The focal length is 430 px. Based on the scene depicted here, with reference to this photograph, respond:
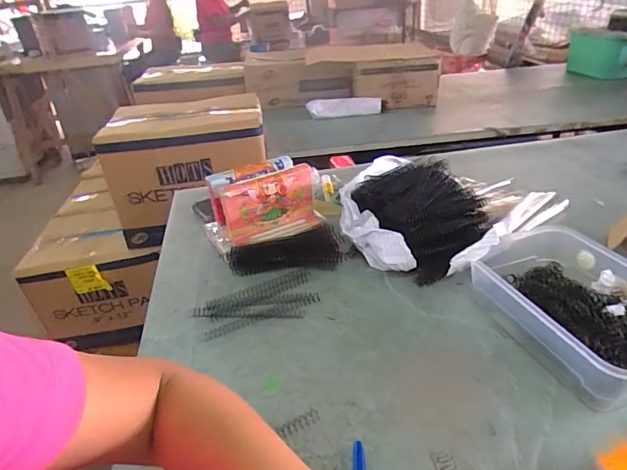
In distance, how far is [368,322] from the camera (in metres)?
0.558

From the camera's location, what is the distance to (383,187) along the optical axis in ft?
2.126

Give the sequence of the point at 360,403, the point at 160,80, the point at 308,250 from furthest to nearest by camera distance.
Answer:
the point at 160,80
the point at 308,250
the point at 360,403

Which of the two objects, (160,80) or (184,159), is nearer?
(184,159)

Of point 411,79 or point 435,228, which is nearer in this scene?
point 435,228

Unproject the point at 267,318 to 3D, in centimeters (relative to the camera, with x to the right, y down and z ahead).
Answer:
(-6.1, 11.1, 57.8)

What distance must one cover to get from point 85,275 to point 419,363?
1.345m

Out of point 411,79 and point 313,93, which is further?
point 313,93

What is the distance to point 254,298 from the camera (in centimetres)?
60.6

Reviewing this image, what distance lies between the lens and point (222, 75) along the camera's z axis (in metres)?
2.071

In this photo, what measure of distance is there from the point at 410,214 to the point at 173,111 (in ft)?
3.869

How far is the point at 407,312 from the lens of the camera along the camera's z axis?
574 millimetres

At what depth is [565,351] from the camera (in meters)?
0.427

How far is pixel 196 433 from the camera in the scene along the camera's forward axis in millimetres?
283

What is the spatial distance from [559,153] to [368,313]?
2.306 ft

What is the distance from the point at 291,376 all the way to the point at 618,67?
99.91 inches

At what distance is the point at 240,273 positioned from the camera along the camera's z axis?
0.676 metres

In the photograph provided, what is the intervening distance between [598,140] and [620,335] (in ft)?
2.461

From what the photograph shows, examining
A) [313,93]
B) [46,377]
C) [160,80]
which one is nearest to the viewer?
[46,377]

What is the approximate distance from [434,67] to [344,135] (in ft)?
1.518

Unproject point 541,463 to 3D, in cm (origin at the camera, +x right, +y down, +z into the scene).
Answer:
(20.2, 20.4, 38.6)

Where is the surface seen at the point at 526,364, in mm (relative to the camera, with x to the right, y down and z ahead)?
(233, 142, 475)

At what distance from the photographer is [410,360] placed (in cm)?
50.2
